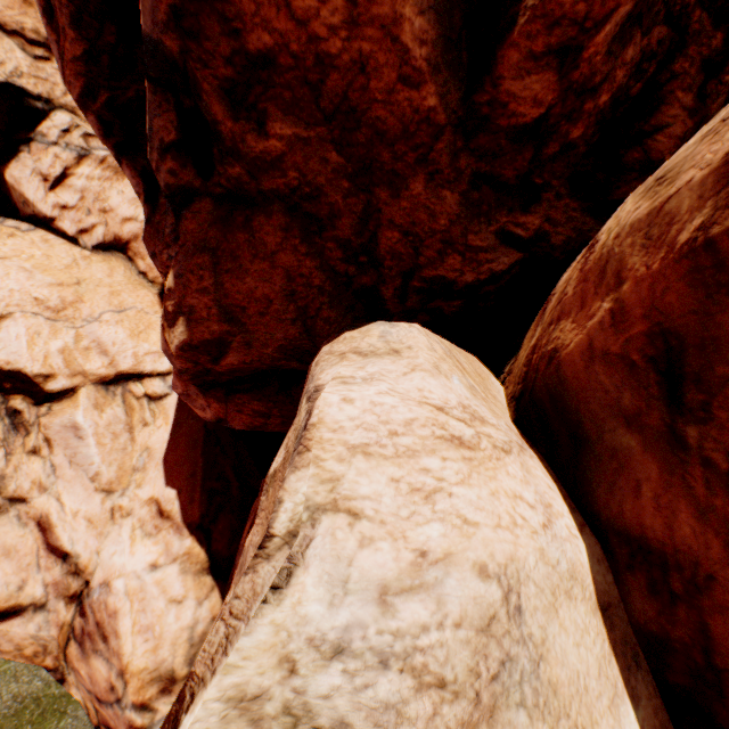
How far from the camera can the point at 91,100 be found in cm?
636

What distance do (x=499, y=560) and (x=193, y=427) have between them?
11.0m

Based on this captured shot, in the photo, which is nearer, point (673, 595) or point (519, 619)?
point (519, 619)

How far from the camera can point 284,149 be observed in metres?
3.91

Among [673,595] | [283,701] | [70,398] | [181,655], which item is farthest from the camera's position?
[70,398]

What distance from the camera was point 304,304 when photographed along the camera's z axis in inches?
202

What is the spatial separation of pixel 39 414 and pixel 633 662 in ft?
49.0

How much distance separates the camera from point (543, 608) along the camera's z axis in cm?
210

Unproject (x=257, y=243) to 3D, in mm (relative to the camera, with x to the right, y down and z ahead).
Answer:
(-1397, -1591, 4781)

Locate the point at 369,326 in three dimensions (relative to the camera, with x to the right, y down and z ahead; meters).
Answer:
(0.05, -0.40, 3.81)

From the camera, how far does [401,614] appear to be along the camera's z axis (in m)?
1.78

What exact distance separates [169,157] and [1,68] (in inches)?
733

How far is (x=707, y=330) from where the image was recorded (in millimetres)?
2043

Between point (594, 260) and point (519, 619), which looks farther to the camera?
point (594, 260)

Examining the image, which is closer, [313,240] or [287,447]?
[287,447]

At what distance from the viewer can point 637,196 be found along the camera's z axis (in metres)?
2.50

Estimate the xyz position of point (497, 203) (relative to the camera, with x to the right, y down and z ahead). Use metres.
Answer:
(1.76, -2.13, 4.83)

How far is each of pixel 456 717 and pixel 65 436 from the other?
44.3 ft

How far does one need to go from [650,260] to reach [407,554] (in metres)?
2.31

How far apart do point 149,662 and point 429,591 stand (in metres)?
9.89

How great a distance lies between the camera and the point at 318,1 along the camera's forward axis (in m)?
2.90

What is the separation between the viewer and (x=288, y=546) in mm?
2059

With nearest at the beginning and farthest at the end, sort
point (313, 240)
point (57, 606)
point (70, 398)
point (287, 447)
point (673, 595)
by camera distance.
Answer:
point (673, 595) < point (287, 447) < point (313, 240) < point (57, 606) < point (70, 398)
